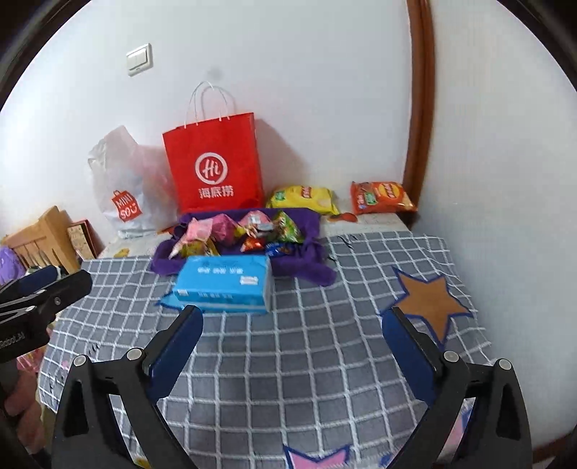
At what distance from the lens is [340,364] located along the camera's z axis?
0.27 metres

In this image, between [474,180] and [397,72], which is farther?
[397,72]

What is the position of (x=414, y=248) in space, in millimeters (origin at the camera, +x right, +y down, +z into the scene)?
(280, 7, 463)

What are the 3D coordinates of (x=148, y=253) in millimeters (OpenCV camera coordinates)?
(-372, 20, 484)

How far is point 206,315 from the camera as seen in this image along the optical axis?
34.4 centimetres

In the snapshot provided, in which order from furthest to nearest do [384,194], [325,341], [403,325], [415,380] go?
[384,194] > [325,341] > [403,325] > [415,380]

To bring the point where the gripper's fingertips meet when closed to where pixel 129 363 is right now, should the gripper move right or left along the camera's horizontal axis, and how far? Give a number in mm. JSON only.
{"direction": "left", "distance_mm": 60}

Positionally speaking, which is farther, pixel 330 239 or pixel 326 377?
pixel 330 239

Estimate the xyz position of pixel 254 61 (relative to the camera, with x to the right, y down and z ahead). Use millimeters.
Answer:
(-101, -472, 419)

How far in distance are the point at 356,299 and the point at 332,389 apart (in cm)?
16.2

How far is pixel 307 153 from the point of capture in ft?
1.97

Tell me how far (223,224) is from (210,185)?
0.15m

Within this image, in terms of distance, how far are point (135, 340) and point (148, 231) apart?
371 mm

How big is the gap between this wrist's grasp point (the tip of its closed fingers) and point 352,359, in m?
0.20

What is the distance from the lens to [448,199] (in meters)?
0.49

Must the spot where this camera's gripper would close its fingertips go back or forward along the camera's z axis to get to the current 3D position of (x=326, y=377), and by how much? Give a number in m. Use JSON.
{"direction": "forward", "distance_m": 0.124}

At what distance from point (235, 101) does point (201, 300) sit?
1.634 ft

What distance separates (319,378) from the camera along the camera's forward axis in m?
0.25

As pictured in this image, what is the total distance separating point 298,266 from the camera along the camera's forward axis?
396mm

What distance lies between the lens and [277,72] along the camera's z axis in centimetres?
44.7

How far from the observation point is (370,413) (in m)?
0.20

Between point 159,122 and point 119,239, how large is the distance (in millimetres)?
381

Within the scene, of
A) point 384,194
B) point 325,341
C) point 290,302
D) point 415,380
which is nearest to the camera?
point 415,380

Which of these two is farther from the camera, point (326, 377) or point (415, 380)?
point (326, 377)

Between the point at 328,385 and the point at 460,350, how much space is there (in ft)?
0.72

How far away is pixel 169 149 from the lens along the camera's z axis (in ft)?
1.50

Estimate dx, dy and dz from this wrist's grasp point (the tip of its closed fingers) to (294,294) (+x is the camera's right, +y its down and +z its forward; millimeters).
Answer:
(1, 48, 250)
